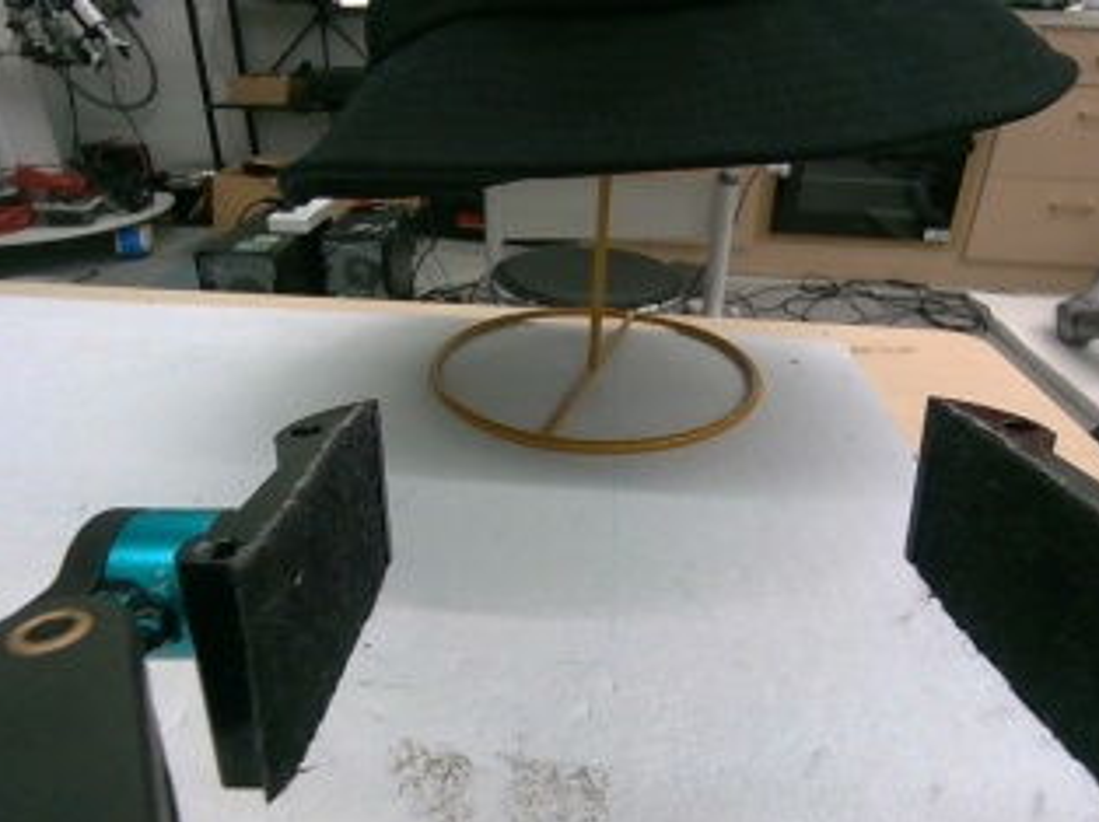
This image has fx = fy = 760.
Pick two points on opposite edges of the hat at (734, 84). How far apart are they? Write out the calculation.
Actual size ≈ 23.2 cm
Endpoints: (351, 100), (1075, 71)
Apparent size = √((1075 - 351)² + (100 - 71)²) = 725 px
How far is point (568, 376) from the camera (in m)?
0.365
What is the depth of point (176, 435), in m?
0.304
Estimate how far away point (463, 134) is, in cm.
20.3
